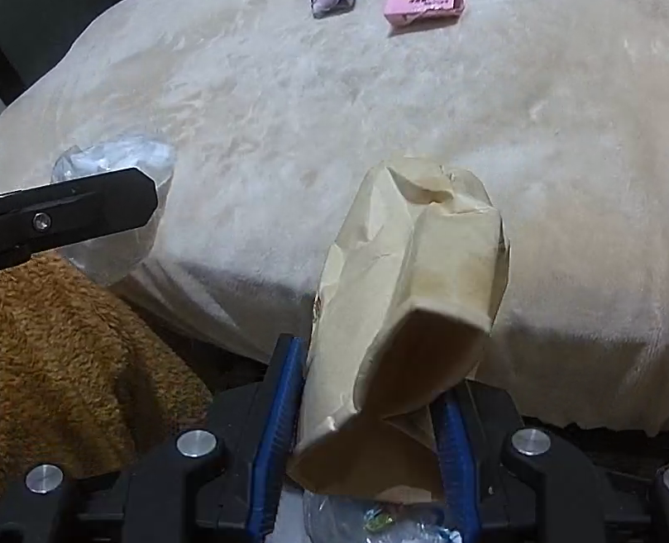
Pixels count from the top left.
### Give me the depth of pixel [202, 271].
Somewhere near 14.2 inches.

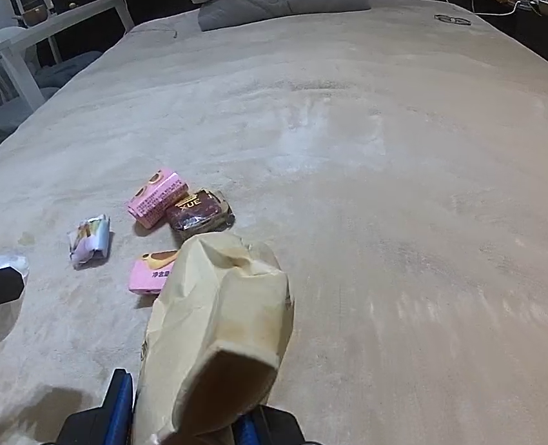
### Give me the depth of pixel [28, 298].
Somewhere near 13.7 inches.

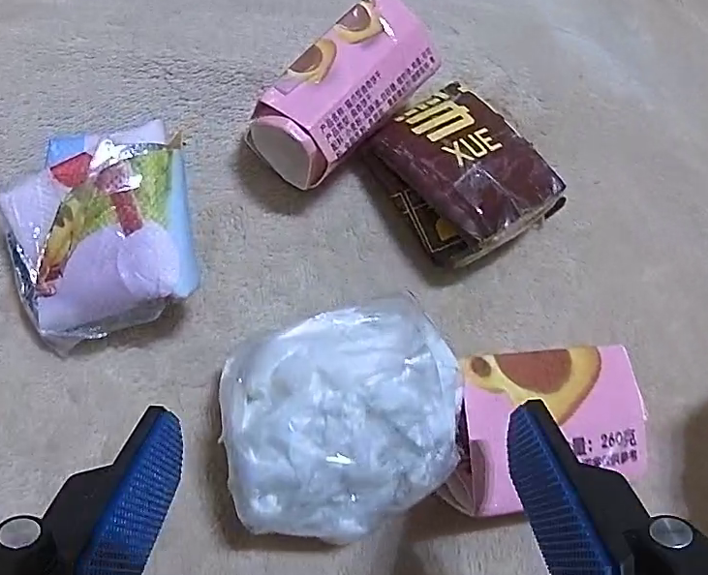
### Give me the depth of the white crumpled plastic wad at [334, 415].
Somewhere near 4.5 inches.

